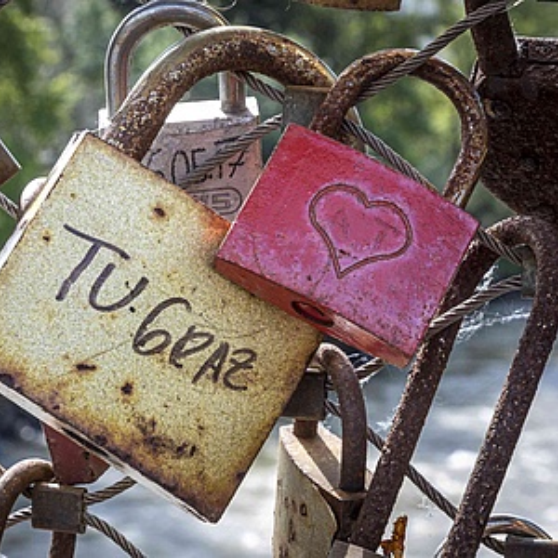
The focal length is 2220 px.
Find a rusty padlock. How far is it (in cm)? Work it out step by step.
Pixel: (142, 300)
Opposite edges: (131, 471), (160, 58)
Size in pixels = √((160 − 131)² + (471 − 58)²) = 414 px
Real size ≈ 7.7 cm
Distance from the camera = focal length × real size / size in pixels = 2220 × 7.7 / 414 = 41.3 cm
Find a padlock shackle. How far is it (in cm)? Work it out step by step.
Pixel: (417, 400)
Opposite edges: (361, 545), (510, 218)
Size in pixels = √((510 − 361)² + (545 − 218)²) = 359 px
Real size ≈ 7.0 cm
Distance from the camera = focal length × real size / size in pixels = 2220 × 7.0 / 359 = 43.3 cm
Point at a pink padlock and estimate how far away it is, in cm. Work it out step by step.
Pixel: (356, 222)
Opposite edges: (307, 318), (441, 62)
Size in pixels = √((441 − 307)² + (318 − 62)²) = 289 px
Real size ≈ 5.3 cm
Distance from the camera = focal length × real size / size in pixels = 2220 × 5.3 / 289 = 40.7 cm
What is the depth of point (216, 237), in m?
0.416
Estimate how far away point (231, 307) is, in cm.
41.5
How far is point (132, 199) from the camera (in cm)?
41.4
